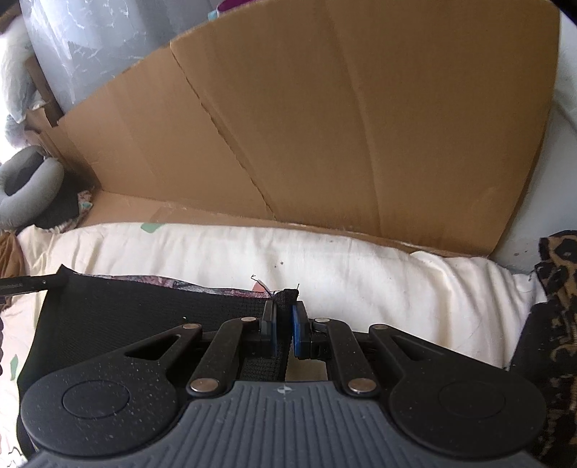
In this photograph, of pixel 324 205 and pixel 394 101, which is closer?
pixel 394 101

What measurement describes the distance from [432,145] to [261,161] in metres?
0.138

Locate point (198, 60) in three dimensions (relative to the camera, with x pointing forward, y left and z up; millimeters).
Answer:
(144, 60, 127)

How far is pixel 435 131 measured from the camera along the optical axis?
12.5 centimetres

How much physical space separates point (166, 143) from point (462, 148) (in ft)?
0.959

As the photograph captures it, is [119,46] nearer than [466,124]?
No

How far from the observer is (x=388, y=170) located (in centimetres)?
16.9

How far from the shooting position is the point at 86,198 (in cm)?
51.7

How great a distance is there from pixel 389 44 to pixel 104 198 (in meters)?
0.629

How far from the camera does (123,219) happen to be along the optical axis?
0.426 metres

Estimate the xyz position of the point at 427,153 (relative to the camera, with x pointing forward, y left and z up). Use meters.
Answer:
(0.141, -0.087, 0.056)

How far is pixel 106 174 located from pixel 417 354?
61.2 cm

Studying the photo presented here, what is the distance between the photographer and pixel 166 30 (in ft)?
0.773

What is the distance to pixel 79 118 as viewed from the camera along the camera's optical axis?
1.116ft

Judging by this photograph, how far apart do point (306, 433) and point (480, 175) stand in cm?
16.7

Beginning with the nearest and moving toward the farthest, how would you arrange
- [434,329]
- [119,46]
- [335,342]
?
[335,342] → [434,329] → [119,46]

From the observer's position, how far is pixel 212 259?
0.876 feet

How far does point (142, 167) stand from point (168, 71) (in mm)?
219

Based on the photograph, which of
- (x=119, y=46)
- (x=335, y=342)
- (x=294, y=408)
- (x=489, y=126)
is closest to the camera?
(x=294, y=408)

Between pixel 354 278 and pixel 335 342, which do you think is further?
pixel 354 278

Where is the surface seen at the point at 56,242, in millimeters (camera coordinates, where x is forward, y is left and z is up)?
(404, 481, 4)

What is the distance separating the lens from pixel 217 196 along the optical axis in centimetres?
30.5

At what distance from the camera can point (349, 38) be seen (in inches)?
3.97
